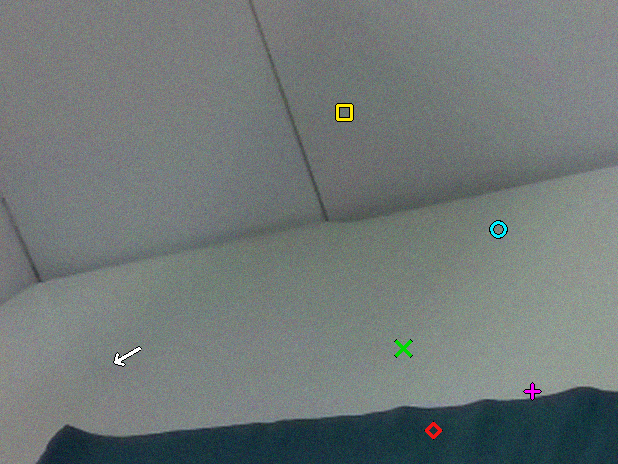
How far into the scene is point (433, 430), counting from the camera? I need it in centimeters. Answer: 59
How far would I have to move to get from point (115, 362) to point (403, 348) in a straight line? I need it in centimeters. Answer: 29
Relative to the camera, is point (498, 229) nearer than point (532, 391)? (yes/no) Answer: no
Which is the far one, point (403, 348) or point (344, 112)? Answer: point (344, 112)
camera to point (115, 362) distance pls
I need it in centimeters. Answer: 90
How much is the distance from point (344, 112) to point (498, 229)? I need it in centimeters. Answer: 22
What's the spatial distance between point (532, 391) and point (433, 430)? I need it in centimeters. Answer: 6
